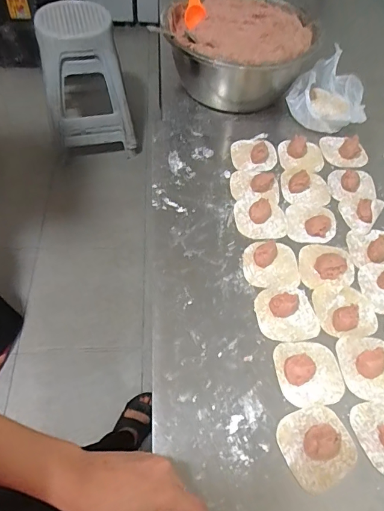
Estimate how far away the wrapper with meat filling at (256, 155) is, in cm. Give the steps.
Edge pixels: (230, 155), (277, 155)
True span: about 7.9 cm
Apparent span = 277 - 230 = 47 px
Focal length: about 410 px
Distance from the camera = focal length * true span / apparent span = 410 * 7.9 / 47 = 68.9 cm
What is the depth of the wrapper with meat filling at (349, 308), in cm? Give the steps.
Edge pixels: (314, 312), (374, 312)
True span: about 7.9 cm
Apparent span = 374 - 314 = 60 px
Distance from the camera = focal length * true span / apparent span = 410 * 7.9 / 60 = 54.0 cm
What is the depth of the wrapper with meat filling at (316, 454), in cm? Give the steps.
Edge pixels: (298, 409), (335, 485)
True span: about 9.0 cm
Apparent span = sqrt((335 - 298)^2 + (485 - 409)^2) = 85 px
Distance from the camera = focal length * true span / apparent span = 410 * 9.0 / 85 = 43.4 cm
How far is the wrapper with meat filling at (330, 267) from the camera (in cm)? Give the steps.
Edge pixels: (298, 266), (354, 267)
True span: about 7.9 cm
Apparent span = sqrt((354 - 298)^2 + (267 - 266)^2) = 56 px
Distance from the camera = focal length * true span / apparent span = 410 * 7.9 / 56 = 57.8 cm
